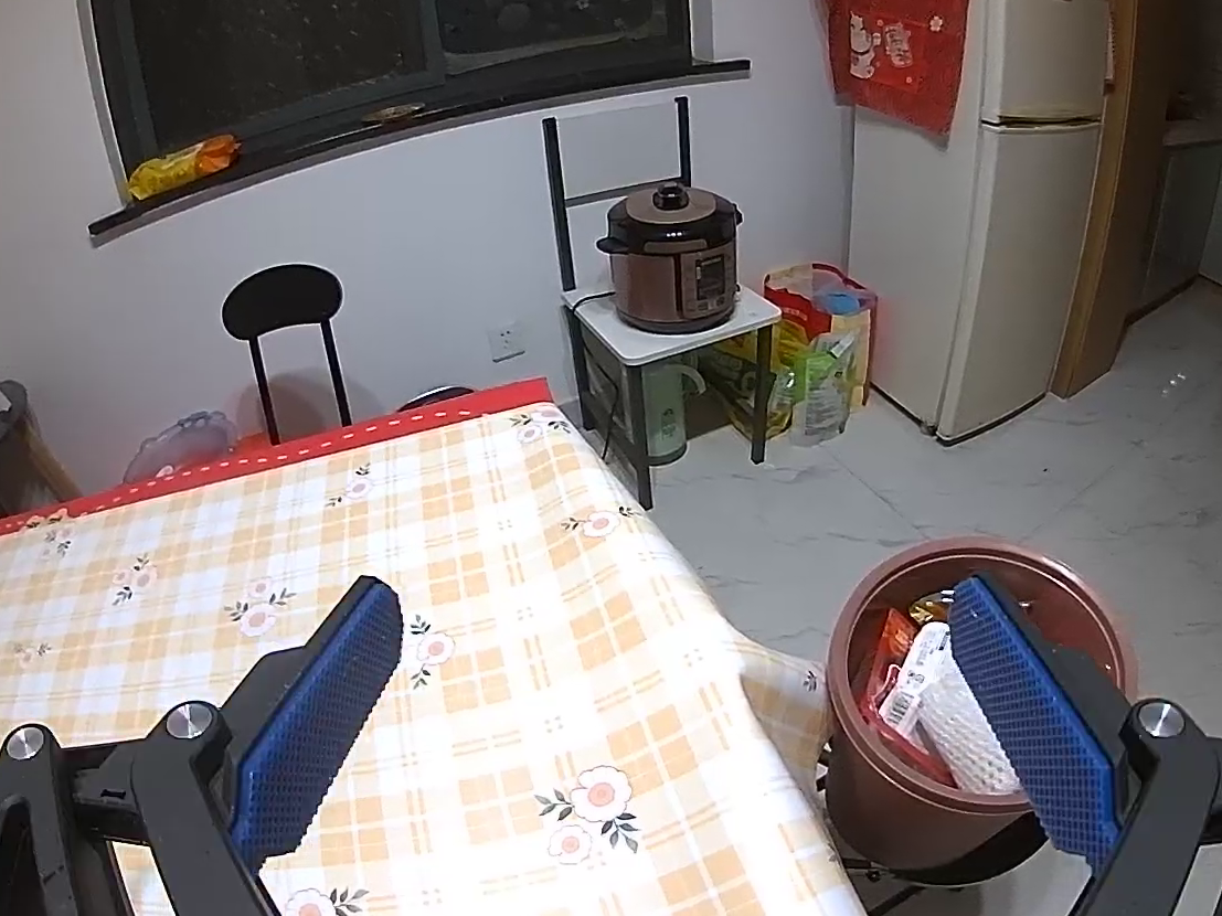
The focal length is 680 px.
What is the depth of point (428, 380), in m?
1.623
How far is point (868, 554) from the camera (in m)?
1.449
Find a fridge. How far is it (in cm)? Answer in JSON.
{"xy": [964, 224], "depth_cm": 142.4}
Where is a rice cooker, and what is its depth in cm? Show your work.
Pixel: (670, 238)
Edge pixels: (665, 332), (669, 182)
Apparent size = √((669 - 665)² + (332 - 182)²) = 150 px
True size ≈ 31.7 cm
Depth = focal length · true size / apparent size = 680 · 31.7 / 150 = 143.7 cm
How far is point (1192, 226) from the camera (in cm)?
218.8
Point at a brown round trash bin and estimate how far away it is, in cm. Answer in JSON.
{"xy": [896, 817], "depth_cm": 42.6}
